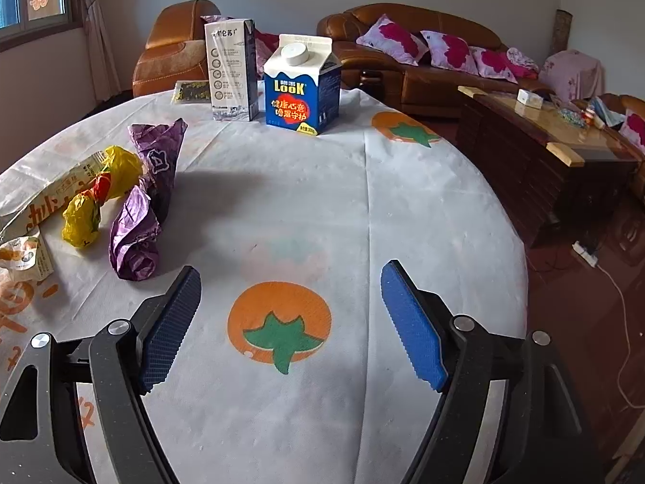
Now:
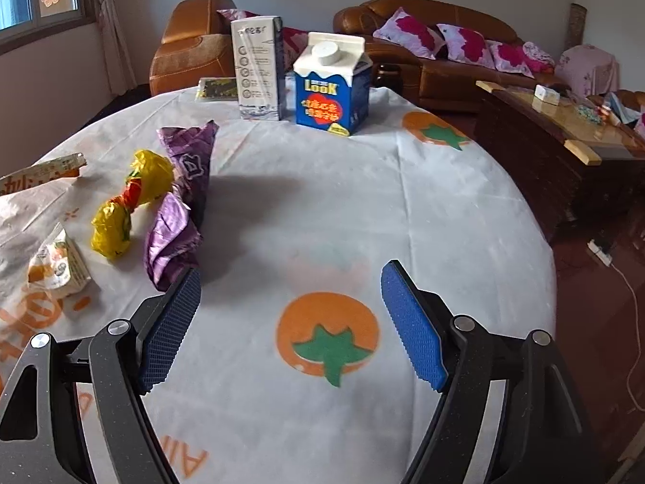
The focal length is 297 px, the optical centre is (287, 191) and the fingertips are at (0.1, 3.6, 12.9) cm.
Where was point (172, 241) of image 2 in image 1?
[133, 230]
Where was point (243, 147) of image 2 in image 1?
[212, 146]
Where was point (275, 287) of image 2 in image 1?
[231, 277]
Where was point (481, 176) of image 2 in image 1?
[449, 172]
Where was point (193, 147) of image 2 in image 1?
[160, 143]
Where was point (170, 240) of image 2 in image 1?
[131, 229]
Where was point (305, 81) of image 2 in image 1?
[275, 81]
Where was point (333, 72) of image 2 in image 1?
[301, 72]
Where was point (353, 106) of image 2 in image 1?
[321, 106]
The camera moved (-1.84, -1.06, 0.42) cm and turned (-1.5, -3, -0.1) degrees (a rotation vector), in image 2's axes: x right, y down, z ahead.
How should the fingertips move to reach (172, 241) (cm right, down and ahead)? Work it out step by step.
Same point in image 1: (133, 230)
Lens distortion: significant, but it mostly cancels in the depth
Corrected for the turn = (133, 230) rotated by (1.5, 3, 0.1) degrees = (153, 221)
Shift in y = 221 − 241 = -20 px
Pixels from centre = 221 − 191 = 30 px
Depth = (focal length × move down − pixels from centre × move ahead) ÷ shift = (297 × (-1.06) − 30 × 0.42) ÷ (-20) = (-314.82 − 12.6) ÷ (-20) = -327.42 ÷ (-20) = 16.4 cm
Right of the camera ≈ -6.8 cm
Down from the camera ≈ 3.0 cm
From the fingertips = (right, down, depth) − fingertips = (-6.8, 3.0, 16.4) − (0.1, 3.6, 12.9) = (-6.9, -0.6, 3.5) cm
Would closing now pinch that exact spot? no
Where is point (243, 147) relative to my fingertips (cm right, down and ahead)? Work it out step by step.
Same point in image 1: (212, 146)
Lens distortion: too large to triangulate
Depth by eye ≈ 31.5 cm
Right of the camera = (x − centre x) × depth ÷ focal length = (243 − 287) × 31.5 ÷ 297 = -4.7 cm
Down from the camera = (y − centre y) × depth ÷ focal length = (147 − 191) × 31.5 ÷ 297 = -4.7 cm
From the fingertips = (right, down, depth) − fingertips = (-4.7, -4.7, 31.5) − (0.1, 3.6, 12.9) = (-4.8, -8.3, 18.6) cm
Would closing now pinch that exact spot? no
